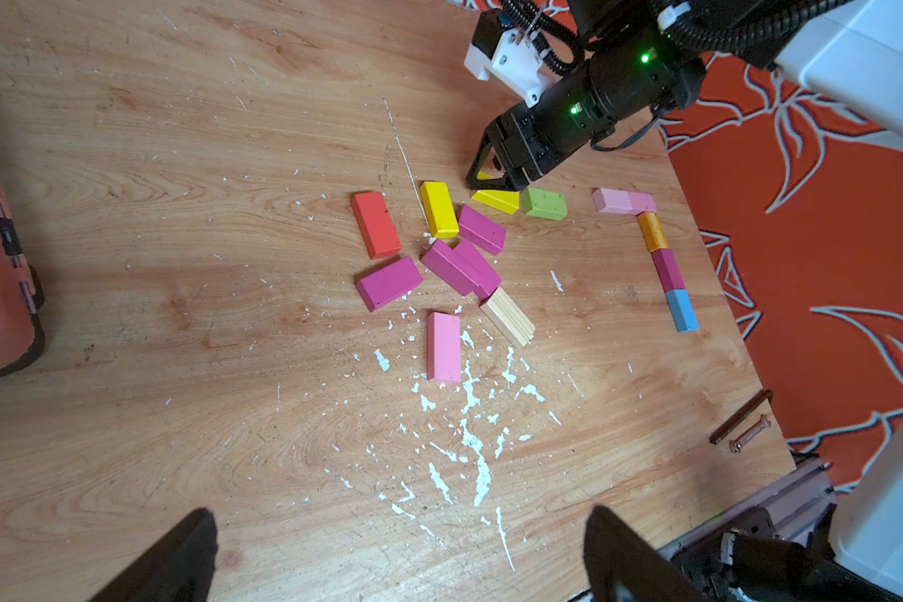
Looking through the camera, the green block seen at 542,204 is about 18.0 inches away.
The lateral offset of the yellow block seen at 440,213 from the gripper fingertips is 1.7 inches right.
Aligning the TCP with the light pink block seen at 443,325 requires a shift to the right.
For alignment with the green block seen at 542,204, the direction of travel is right.
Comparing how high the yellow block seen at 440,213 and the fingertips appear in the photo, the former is higher.
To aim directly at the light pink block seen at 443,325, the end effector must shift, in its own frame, down.
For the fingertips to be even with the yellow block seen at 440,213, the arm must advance 13.1 inches.
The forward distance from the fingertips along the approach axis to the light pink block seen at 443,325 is 9.8 inches.
